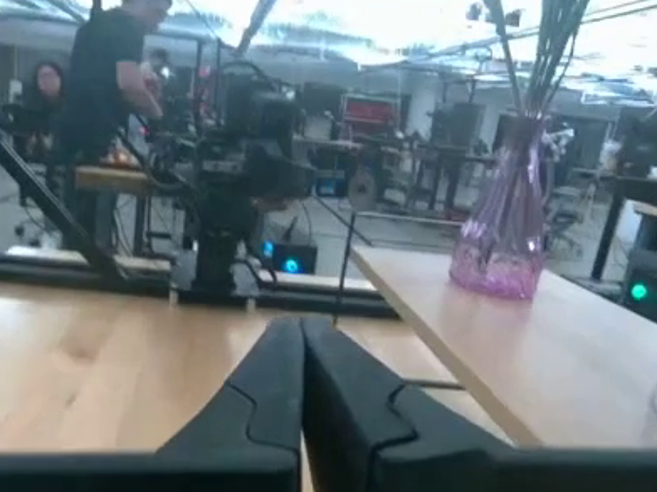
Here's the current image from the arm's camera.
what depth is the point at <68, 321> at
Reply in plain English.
Roughly 0.597 m.
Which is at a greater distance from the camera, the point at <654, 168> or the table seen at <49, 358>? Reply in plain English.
The point at <654, 168> sits farther back.
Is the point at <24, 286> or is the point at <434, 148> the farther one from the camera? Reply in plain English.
The point at <434, 148> is the farther one.
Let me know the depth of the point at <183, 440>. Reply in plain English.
Estimated at 0.060 m.
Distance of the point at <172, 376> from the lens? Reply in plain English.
Maybe 0.517 m.
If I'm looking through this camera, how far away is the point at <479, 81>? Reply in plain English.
Roughly 4.584 m.
